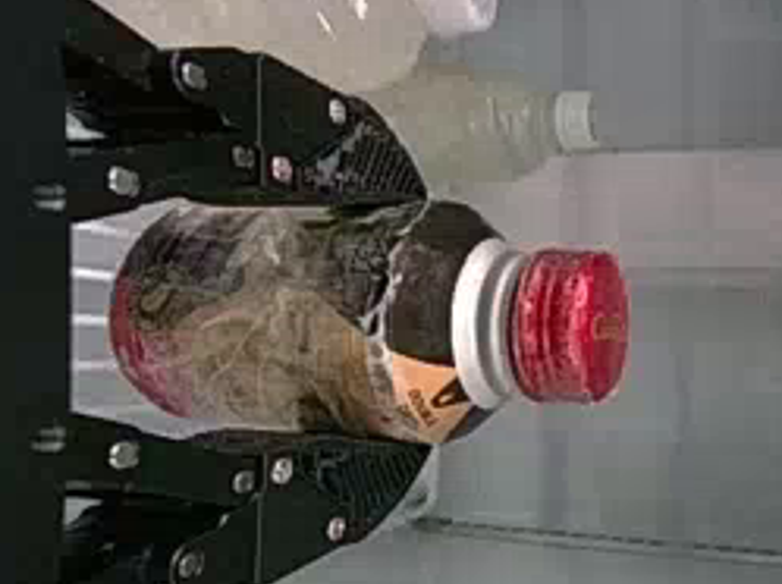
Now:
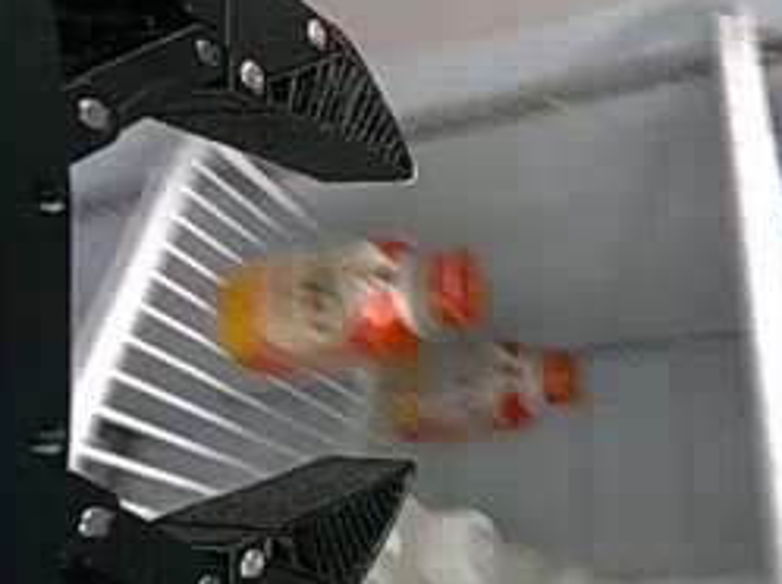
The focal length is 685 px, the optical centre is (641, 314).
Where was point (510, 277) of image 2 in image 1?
out of view
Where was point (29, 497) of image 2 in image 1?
on the gripper
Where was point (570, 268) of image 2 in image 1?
out of view
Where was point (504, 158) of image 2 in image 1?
out of view
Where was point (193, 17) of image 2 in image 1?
on the gripper
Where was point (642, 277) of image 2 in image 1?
out of view
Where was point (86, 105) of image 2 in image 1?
on the gripper
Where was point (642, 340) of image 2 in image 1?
out of view
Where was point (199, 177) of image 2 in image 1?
out of view
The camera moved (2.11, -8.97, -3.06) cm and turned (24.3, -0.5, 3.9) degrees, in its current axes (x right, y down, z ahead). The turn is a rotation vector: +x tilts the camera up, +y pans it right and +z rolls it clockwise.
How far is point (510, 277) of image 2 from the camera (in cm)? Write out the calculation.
Match in image 1: out of view, so can't triangulate
Estimated depth ≈ 53.2 cm
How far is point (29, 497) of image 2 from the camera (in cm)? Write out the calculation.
Match in image 1: it moves with the camera, so can't triangulate
Estimated depth ≈ 8.2 cm
